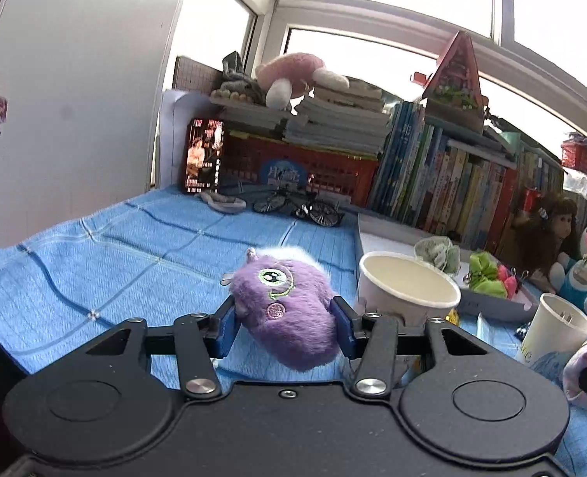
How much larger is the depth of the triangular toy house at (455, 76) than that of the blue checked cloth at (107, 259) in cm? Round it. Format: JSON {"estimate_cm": 31}
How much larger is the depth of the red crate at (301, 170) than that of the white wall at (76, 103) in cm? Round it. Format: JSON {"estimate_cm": 36}
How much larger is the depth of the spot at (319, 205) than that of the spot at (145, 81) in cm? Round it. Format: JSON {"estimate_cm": 22}
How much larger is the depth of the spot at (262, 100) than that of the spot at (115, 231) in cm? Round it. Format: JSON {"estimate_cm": 28}
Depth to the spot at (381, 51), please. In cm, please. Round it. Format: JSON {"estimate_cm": 72}
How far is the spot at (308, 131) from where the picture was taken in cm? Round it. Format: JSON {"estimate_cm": 58}
